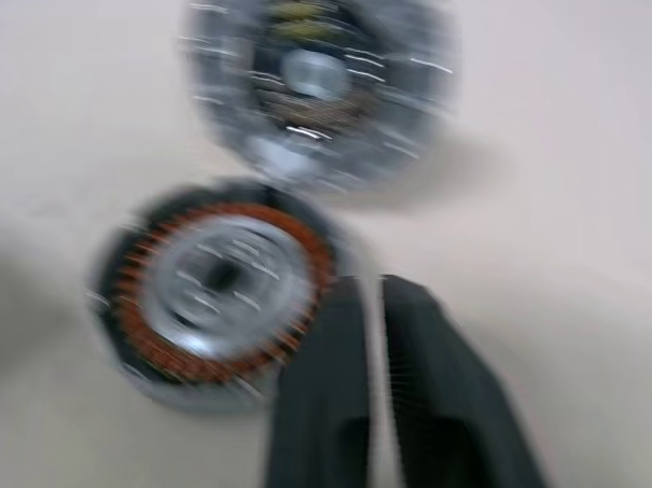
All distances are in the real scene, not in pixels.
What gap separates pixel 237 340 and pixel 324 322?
72 mm

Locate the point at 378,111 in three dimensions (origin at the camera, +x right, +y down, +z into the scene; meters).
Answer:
(0.020, -0.049, 0.156)

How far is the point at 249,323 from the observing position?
145mm

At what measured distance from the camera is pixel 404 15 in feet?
0.463

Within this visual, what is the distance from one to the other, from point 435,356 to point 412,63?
0.113 m

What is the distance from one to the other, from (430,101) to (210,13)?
83 millimetres

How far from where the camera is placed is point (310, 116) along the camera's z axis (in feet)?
0.535

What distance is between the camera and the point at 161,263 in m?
0.158

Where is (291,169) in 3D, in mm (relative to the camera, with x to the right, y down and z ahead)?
(-14, -30, 170)

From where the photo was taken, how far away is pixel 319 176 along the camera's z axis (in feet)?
0.560

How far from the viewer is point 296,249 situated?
16.2cm

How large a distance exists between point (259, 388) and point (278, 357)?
12mm

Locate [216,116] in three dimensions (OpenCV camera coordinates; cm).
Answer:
(-4.3, -5.0, 16.4)

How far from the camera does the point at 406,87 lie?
0.489ft

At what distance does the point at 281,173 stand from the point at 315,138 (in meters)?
0.020

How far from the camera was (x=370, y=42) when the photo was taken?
147 mm

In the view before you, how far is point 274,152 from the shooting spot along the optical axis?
0.169 metres

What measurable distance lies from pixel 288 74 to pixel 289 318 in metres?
0.089
